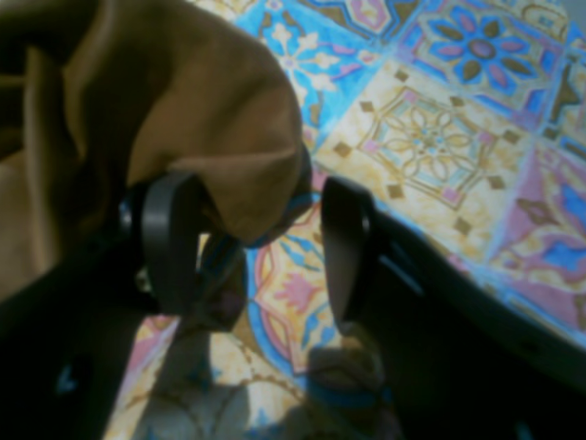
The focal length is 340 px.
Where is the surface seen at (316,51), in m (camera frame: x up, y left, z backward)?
(0.099, -0.013, -0.199)

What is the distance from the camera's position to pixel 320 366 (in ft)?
0.424

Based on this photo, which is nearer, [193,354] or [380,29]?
[193,354]

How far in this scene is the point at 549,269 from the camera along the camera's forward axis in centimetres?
16.4

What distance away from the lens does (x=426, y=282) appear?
72 mm

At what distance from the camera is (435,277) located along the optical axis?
0.073 m

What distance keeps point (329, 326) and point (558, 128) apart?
17.4 centimetres

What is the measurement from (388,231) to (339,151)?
3.75 inches

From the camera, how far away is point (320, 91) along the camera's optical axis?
0.187 m

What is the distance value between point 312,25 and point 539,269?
177 millimetres

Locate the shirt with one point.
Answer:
(16, 123)

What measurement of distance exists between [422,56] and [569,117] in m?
0.088

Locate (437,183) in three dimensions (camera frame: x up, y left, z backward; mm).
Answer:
(18, -70, -175)

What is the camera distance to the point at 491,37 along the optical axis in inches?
9.00

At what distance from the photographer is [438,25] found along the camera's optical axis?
0.225 metres

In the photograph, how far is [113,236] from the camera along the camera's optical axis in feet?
0.255
